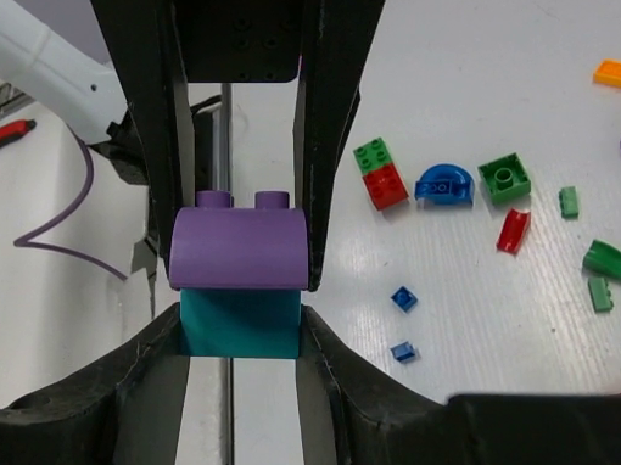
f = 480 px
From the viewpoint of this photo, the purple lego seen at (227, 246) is 11.1 cm away.
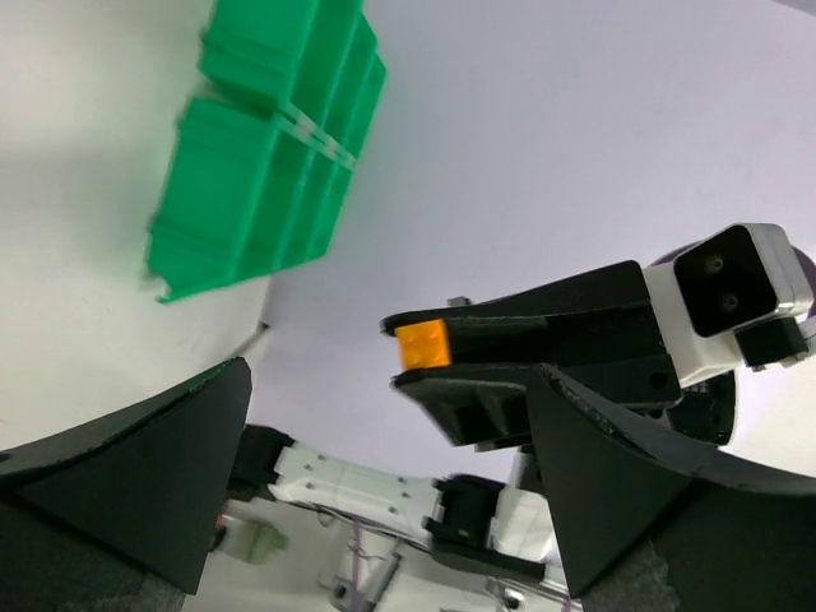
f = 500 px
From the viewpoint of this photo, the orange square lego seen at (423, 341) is 18.2 cm away.
